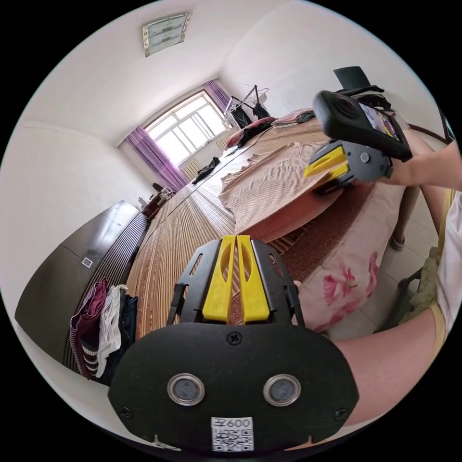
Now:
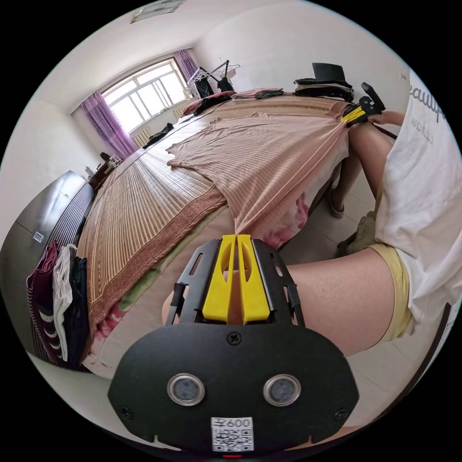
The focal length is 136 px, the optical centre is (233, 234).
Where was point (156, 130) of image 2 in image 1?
[203, 163]
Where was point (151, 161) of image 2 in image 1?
[202, 203]
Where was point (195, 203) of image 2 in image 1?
hidden
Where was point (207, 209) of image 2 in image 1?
hidden
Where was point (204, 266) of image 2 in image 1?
moved
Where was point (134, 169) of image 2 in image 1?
[186, 208]
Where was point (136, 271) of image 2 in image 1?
hidden
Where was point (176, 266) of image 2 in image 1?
hidden
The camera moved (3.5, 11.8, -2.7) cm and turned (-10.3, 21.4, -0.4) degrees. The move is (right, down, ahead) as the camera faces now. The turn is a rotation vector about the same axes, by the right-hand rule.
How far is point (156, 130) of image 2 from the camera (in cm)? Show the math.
Same point in image 1: (203, 163)
Lens distortion: too large to triangulate
Depth ~ 317.0 cm
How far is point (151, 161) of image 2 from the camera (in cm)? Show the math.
Same point in image 1: (202, 203)
Lens distortion: too large to triangulate
Depth ~ 68.2 cm
